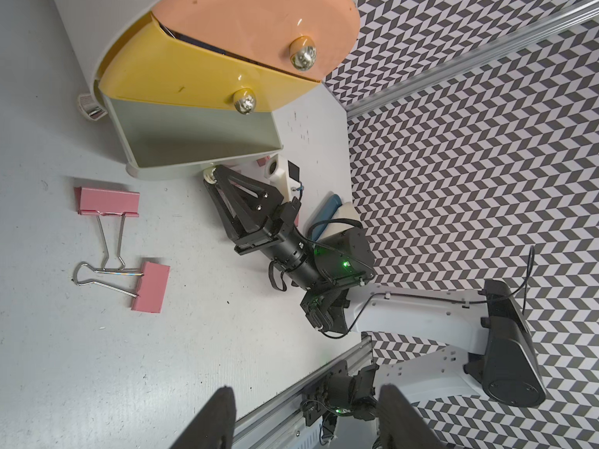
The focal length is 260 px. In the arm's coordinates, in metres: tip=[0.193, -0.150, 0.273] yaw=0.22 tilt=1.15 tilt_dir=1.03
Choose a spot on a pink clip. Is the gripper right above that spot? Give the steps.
Pink clip: at (97, 201)
Where the gripper would land: (293, 391)
Error right in the picture ≈ 0.008 m (as if seen from straight overhead; perspective puts the point's pixel left of the landing spot)
Error up in the picture ≈ 0.130 m
Picture right, in the arm's axes = (cos(yaw), sin(yaw)) = (cos(0.22), sin(0.22)) = (0.976, 0.218)
Picture up, in the arm's axes = (-sin(yaw), cos(yaw)) = (-0.218, 0.976)
Move = error right × picture right + error up × picture up = 0.008 × (0.976, 0.218) + 0.130 × (-0.218, 0.976) = (-0.021, 0.129) m
New position = tip + move = (0.193, -0.150) + (-0.021, 0.129) = (0.172, -0.021) m
Distance to move = √((-0.021)² + 0.129²) = 0.131 m
Lined up (within 0.02 m)? 0.131 ≥ 0.02, so no
